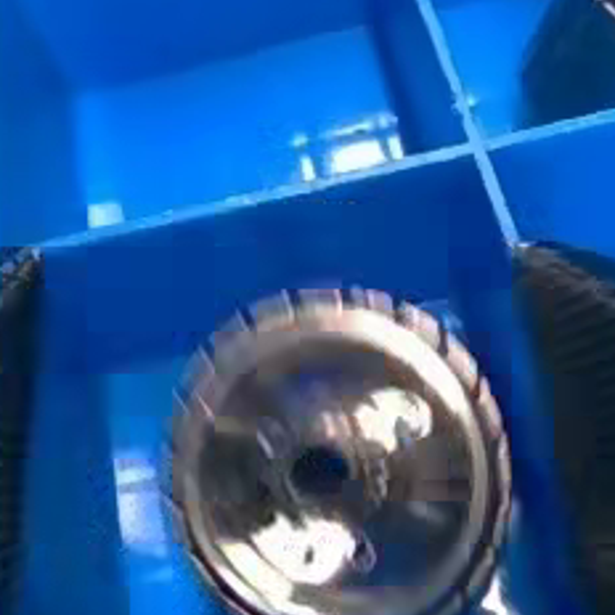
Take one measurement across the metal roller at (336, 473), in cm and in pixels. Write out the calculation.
True size ≈ 3.6 cm
Edge pixels: (165, 473), (510, 473)
Size in pixels = 510 - 165 = 345 px
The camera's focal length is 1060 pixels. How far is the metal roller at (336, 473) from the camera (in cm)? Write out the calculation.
Distance from the camera = focal length · true size / size in pixels = 1060 · 3.6 / 345 = 11.1 cm
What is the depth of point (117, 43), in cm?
16.4
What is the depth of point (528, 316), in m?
0.102
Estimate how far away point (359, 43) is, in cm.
16.6
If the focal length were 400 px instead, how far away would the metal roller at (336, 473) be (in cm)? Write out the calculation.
Distance from the camera = focal length · true size / size in pixels = 400 · 3.6 / 345 = 4.2 cm
